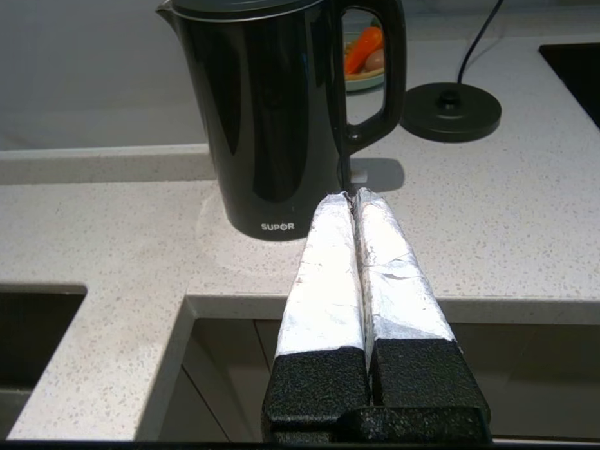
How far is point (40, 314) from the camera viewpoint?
18.06 inches

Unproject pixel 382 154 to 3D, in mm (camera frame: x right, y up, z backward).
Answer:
(103, 91, -524)

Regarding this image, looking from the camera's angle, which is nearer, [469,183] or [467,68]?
[469,183]

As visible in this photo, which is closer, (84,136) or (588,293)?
(588,293)

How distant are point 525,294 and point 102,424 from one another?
36.9cm

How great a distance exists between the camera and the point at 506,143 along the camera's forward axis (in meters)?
0.512

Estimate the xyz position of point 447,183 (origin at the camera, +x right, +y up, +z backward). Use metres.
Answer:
(0.169, 0.048, -0.473)

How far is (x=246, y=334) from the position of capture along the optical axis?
44.0cm

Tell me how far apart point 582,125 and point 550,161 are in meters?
0.099

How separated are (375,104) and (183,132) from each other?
0.919 ft

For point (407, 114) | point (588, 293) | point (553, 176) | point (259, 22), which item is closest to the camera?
point (259, 22)

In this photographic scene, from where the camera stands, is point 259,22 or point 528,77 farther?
point 528,77

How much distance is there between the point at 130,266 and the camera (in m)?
0.434

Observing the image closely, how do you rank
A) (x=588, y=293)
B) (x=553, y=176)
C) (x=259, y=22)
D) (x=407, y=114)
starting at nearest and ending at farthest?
1. (x=259, y=22)
2. (x=588, y=293)
3. (x=553, y=176)
4. (x=407, y=114)

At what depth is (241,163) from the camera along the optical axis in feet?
1.260

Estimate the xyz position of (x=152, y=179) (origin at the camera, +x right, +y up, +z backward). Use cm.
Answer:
(-18.5, 5.8, -52.9)

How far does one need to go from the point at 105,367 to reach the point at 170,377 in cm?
5.5

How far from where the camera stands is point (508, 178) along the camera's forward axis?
1.540 ft

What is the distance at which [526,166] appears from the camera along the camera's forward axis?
1.574 feet

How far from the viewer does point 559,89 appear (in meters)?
0.589

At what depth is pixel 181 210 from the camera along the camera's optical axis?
0.485m

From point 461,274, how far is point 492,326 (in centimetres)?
6.7

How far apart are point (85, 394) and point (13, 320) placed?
0.650 feet
